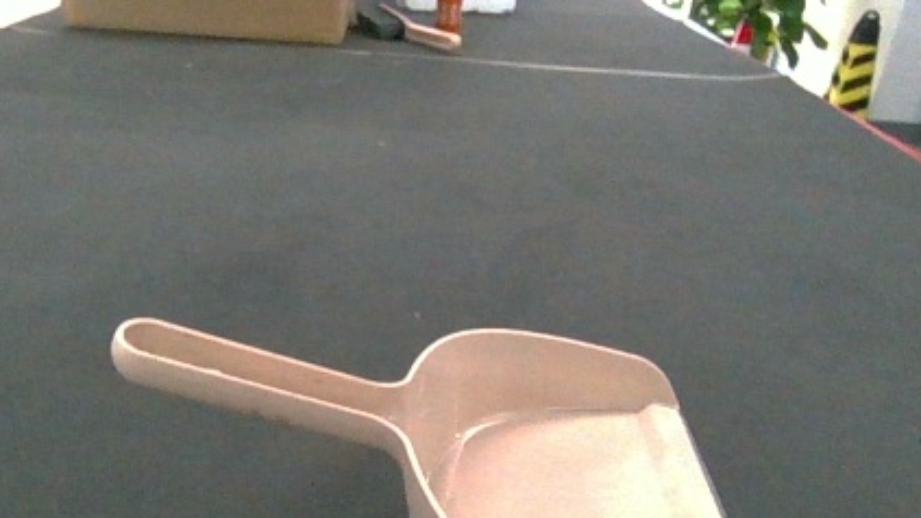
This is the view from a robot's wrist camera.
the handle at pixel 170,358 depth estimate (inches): 14.6
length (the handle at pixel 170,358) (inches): 4.7
